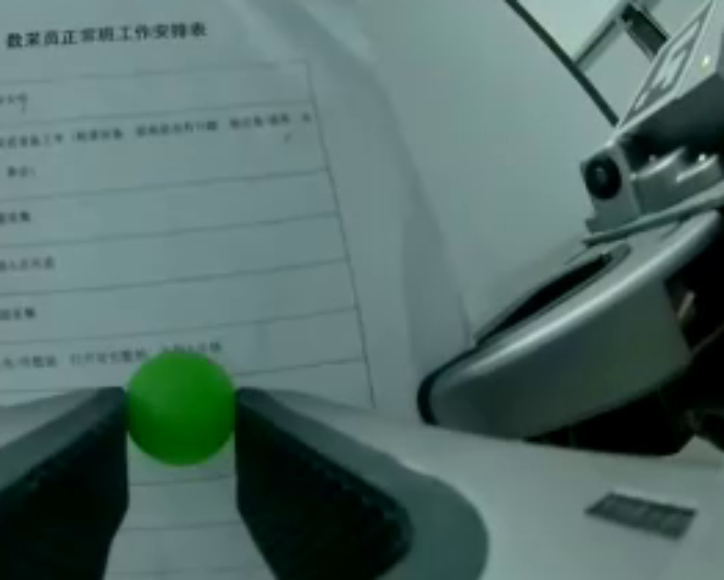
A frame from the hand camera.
Between pixel (507, 180) and pixel (197, 512), the one that comes first in depth is pixel (197, 512).
Pixel (402, 462) has a depth from the camera of 8.4 centimeters.
Comparing how far pixel (388, 252) and pixel (53, 194) are from the camera, the farther is pixel (388, 252).
The real-world distance between pixel (388, 252) and pixel (197, 512) is approximately 16.2 centimeters.
Seen from the camera, pixel (371, 313) lies at a depth of 22.9 centimeters.
